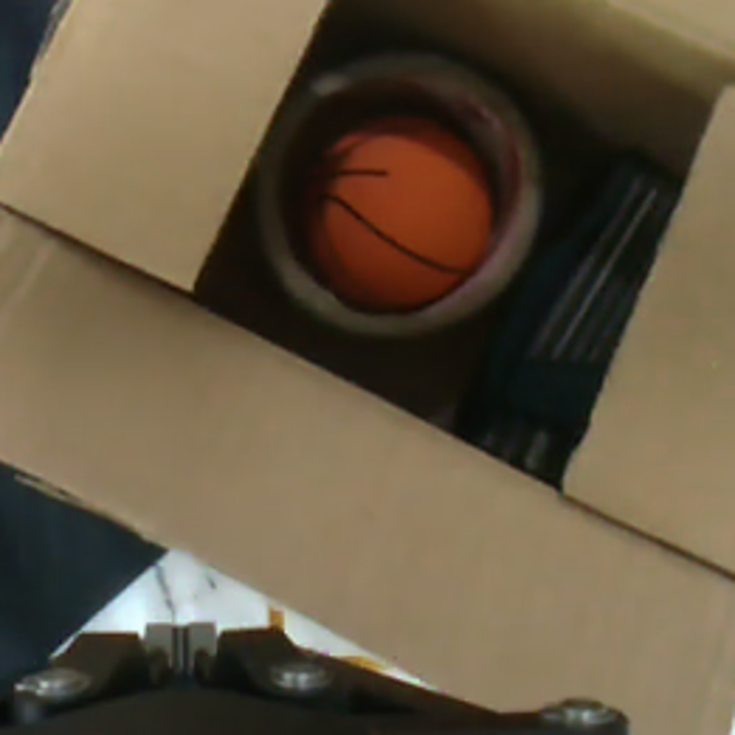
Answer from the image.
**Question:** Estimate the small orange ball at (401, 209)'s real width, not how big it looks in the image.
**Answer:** 6 centimeters

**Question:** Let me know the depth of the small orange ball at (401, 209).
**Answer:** 38 centimeters

